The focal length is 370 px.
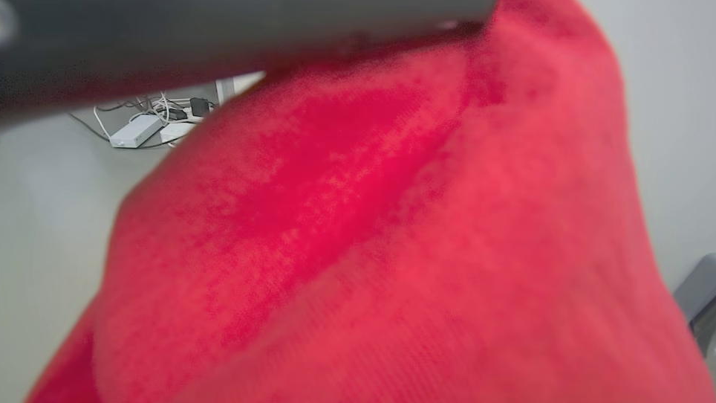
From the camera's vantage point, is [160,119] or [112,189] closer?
[112,189]

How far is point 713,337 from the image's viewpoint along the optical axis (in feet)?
1.95

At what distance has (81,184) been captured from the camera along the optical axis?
96.5 centimetres

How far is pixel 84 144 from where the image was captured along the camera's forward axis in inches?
44.52

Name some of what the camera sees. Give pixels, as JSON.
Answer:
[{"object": "red cloth", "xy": [394, 238]}]

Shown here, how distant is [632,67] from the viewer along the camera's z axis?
0.48 m

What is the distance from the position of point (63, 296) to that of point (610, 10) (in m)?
1.02

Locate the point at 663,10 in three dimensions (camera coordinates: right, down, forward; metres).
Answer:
(0.371, -0.231, 0.435)

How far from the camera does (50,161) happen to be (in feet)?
3.43

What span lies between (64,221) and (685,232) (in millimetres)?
1250

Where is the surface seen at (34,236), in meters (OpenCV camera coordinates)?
(-0.753, 0.082, 0.798)

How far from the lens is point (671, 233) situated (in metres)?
0.56

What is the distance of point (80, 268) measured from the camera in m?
0.74

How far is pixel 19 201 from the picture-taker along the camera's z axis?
0.90m

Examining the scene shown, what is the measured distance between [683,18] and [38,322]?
3.584ft

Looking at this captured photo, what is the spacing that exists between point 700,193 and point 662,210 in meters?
0.05
